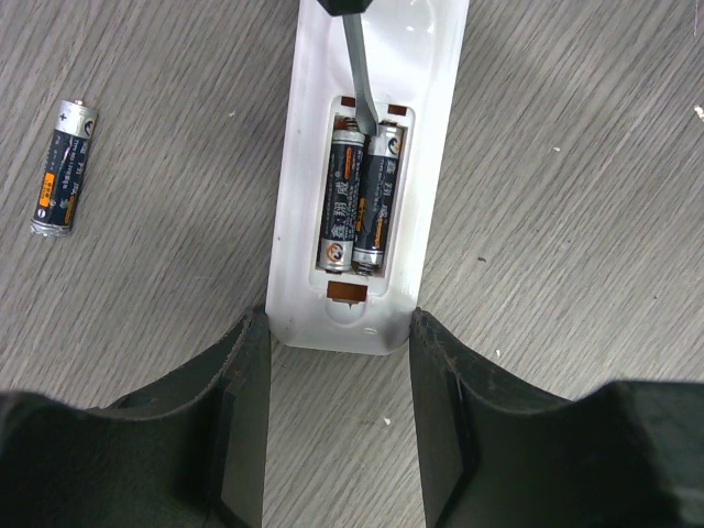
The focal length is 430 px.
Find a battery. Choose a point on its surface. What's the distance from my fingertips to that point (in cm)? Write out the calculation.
Where the fingertips would meet: pixel (343, 319), depth ≈ 14.9 cm
Battery: pixel (55, 211), depth ≈ 13.1 cm
Ahead = object depth - fingertip depth = 13.1 - 14.9 = -1.8 cm
Right of the fingertips ≈ -8.8 cm
Down from the fingertips ≈ -3.5 cm
Total distance = √(ahead² + right² + down²) = √((-1.8)² + (-8.8)² + (-3.5)²) = 9.6 cm
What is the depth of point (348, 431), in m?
0.163
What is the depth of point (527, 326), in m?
0.161
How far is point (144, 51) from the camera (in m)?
0.133
